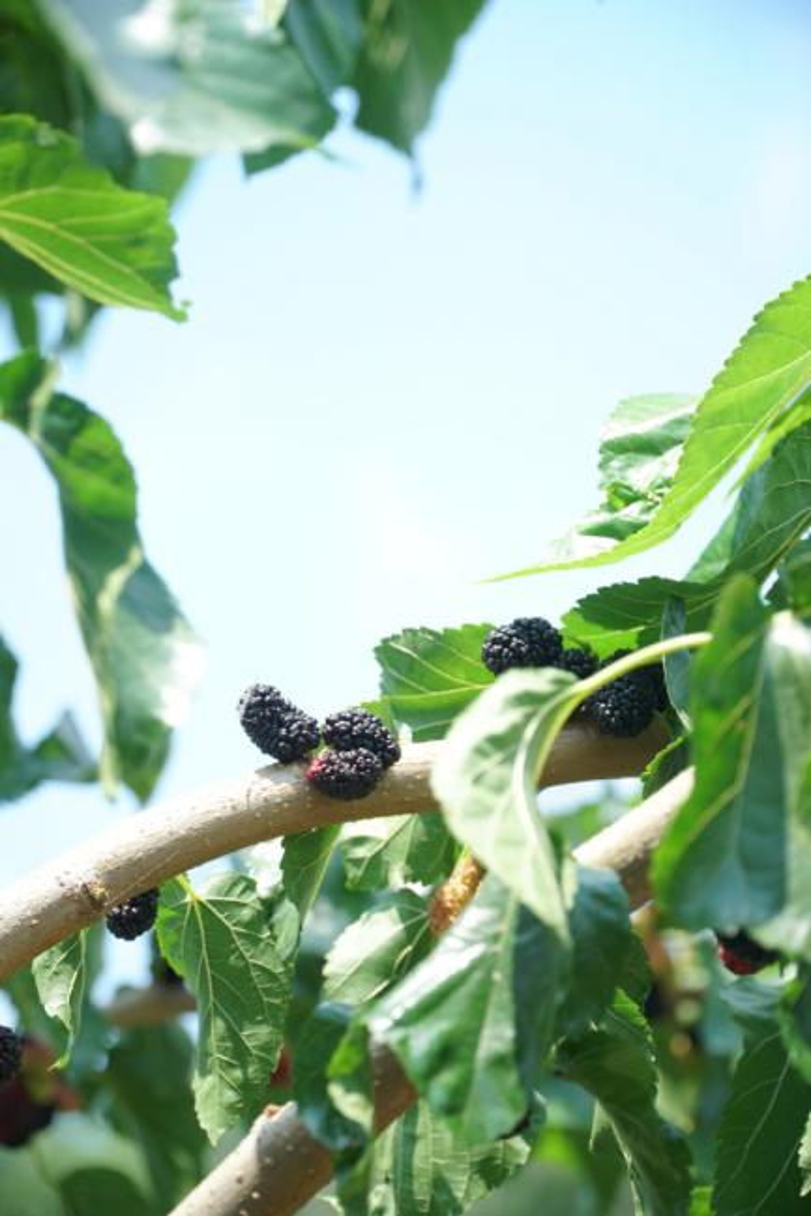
> Hey, how wide's the mulberry fruit at (x=278, y=724) (m)?
I'd put it at 0.014 meters.
> Depth of the green leaf at (x=227, y=992) from the viewer (m)?
I'd say 0.715 meters.
> How far does the cluster of mulberries at (x=581, y=664) extend at its longest (m)?
I'd put the cluster of mulberries at (x=581, y=664) at 0.048 meters.
